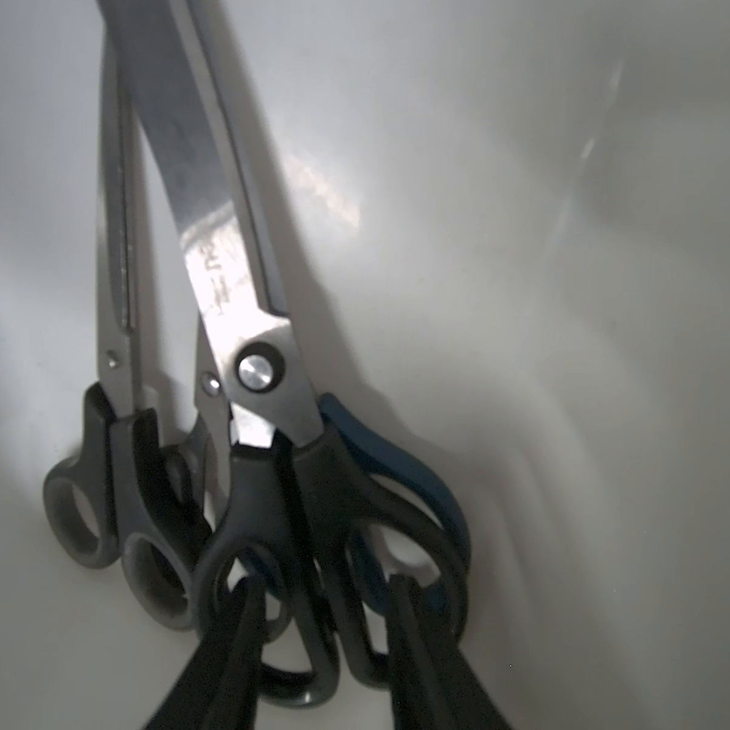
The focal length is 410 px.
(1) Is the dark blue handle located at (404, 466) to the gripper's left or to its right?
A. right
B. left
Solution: A
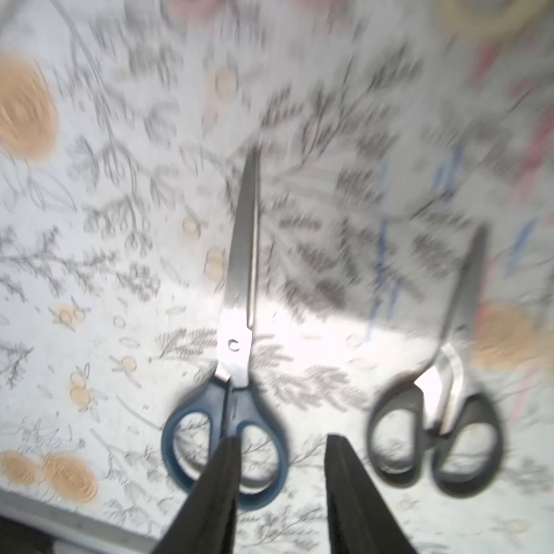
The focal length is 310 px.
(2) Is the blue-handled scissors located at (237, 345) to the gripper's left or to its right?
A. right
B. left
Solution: B
